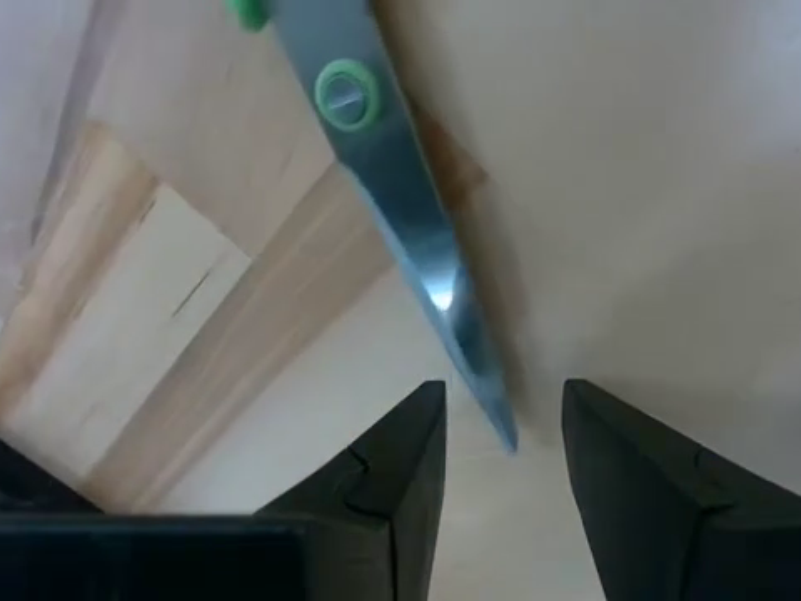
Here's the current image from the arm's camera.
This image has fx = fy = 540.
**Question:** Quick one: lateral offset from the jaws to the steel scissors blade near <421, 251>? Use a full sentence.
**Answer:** Relative to the jaws, the side-to-side position of the steel scissors blade near <421, 251> is 0.6 inches to the left.

